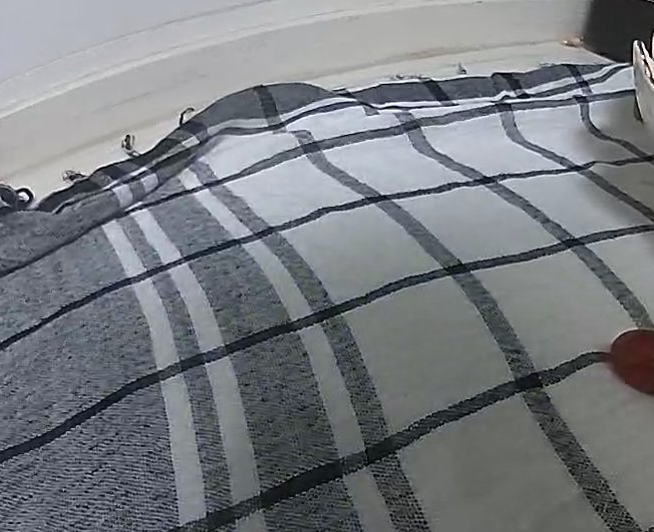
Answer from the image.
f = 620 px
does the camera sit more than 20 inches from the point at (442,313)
nope
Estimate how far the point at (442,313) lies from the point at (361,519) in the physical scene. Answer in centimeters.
About 8.6 centimeters apart.
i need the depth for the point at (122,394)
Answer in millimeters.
Approximately 195 millimeters.
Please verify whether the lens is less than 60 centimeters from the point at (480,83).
yep
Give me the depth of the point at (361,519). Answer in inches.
5.8 inches from the camera.
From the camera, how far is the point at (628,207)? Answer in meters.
Around 0.266 meters.
